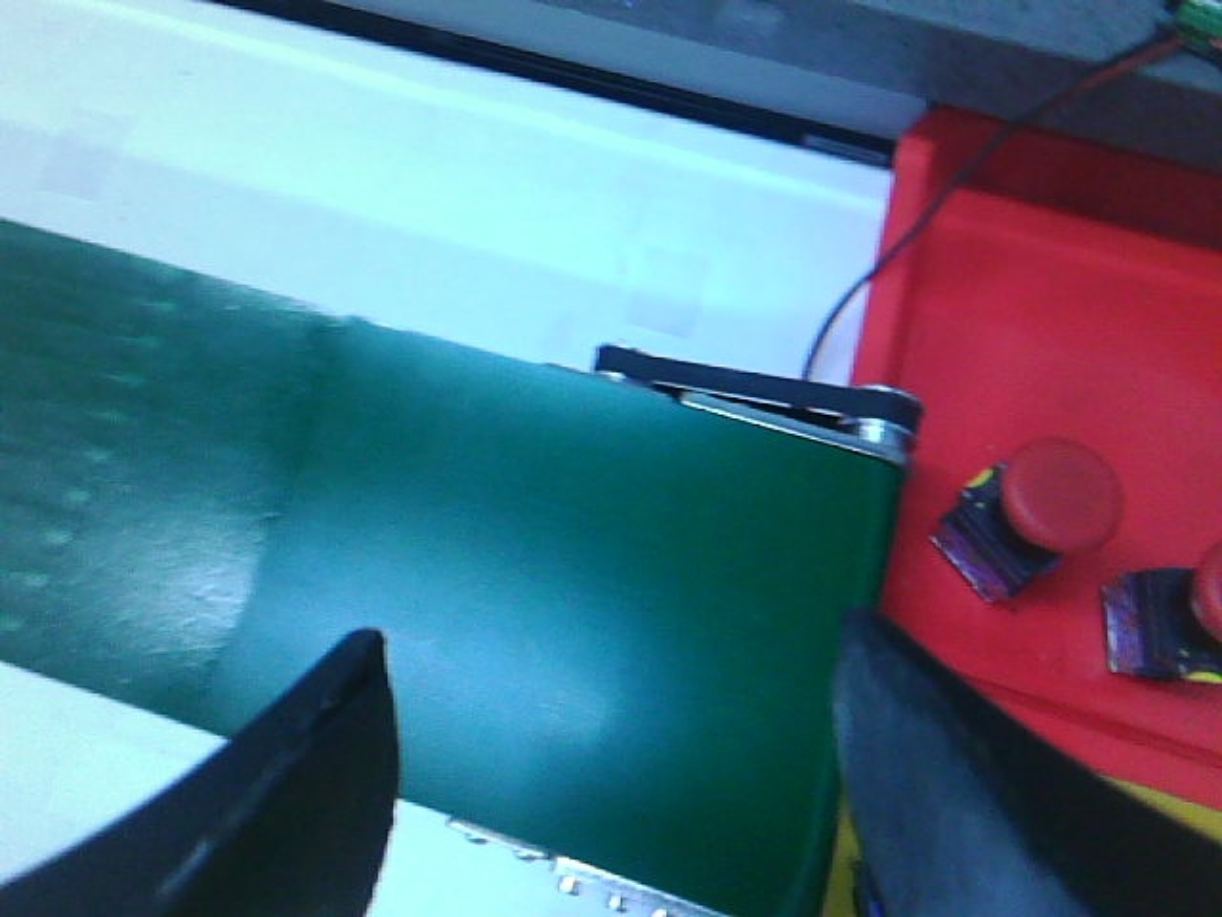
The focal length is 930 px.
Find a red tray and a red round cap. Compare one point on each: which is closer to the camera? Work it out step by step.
Red tray: at (1054, 306), depth ≈ 39.9 cm
Red round cap: at (1062, 497), depth ≈ 29.8 cm
Depths: 29.8 < 39.9
Answer: red round cap
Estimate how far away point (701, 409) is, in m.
0.312
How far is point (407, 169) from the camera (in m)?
0.431
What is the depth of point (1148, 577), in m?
0.324
